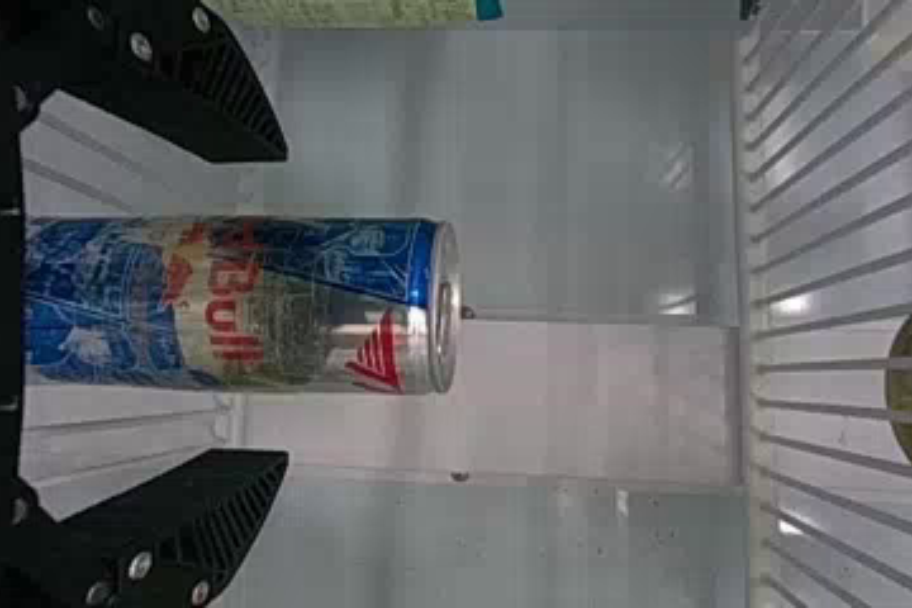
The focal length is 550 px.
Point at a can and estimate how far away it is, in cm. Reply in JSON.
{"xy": [269, 305], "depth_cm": 14.3}
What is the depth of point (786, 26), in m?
0.260
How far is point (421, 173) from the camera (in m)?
0.323
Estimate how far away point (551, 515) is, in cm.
29.1
